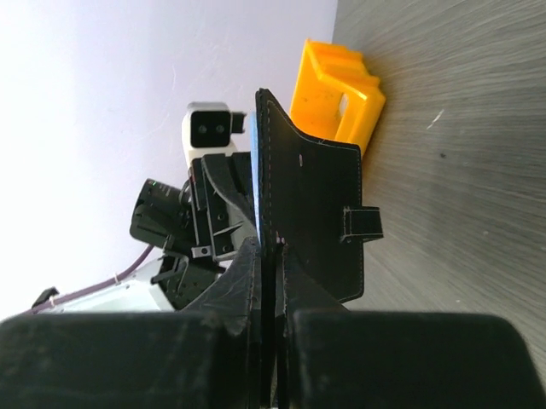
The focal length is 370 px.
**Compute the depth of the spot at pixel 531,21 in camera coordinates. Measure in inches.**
8.3 in

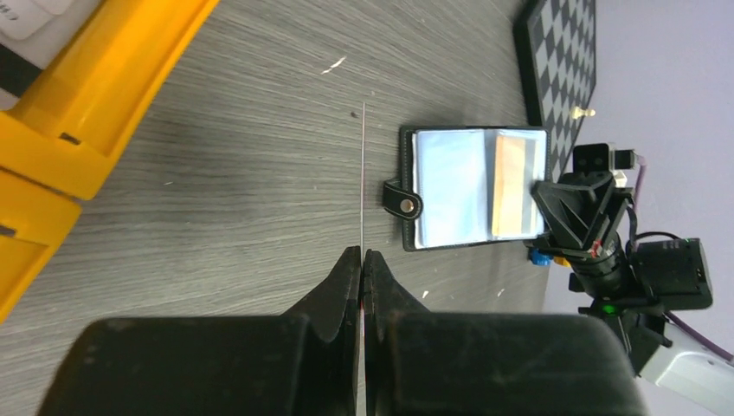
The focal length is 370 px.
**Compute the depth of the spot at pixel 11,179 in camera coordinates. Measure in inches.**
3.7 in

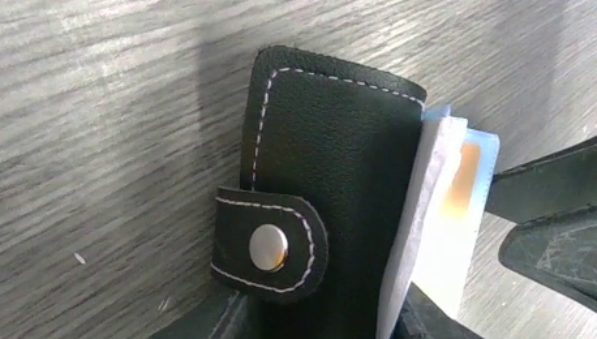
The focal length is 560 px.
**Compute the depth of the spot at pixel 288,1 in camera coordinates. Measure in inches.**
5.5 in

